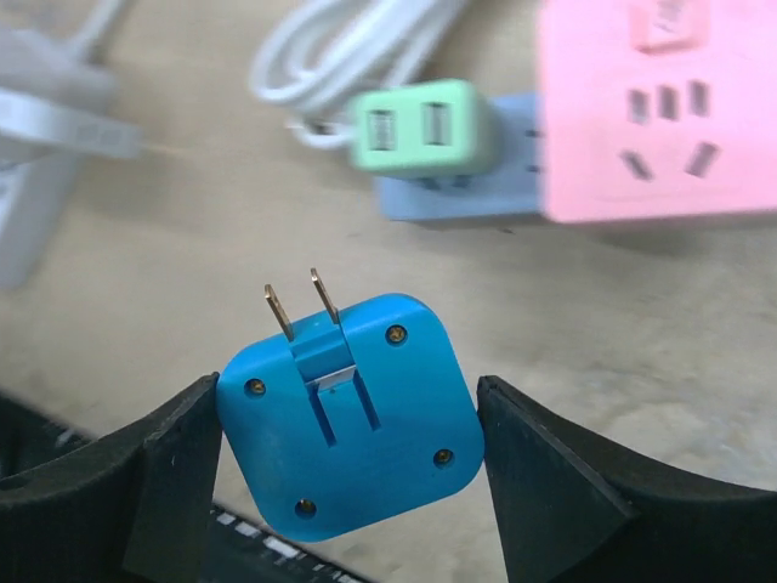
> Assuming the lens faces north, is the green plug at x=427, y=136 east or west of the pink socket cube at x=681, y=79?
west
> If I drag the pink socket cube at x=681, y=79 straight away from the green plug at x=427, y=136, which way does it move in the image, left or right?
right
